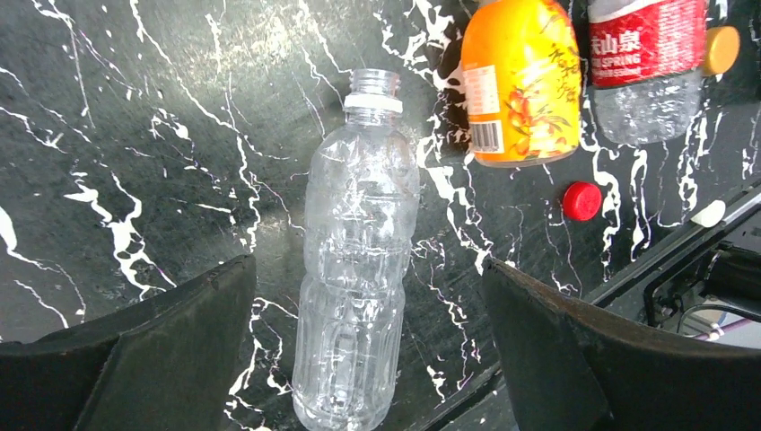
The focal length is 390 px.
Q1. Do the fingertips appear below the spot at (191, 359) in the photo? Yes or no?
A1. No.

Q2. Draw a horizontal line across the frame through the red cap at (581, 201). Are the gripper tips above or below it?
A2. Below.

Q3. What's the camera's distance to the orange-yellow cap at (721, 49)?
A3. 0.335 meters.

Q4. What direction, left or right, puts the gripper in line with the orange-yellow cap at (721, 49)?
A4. Right.

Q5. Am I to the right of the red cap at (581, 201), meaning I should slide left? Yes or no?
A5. No.

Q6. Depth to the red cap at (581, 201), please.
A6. 0.316 meters.

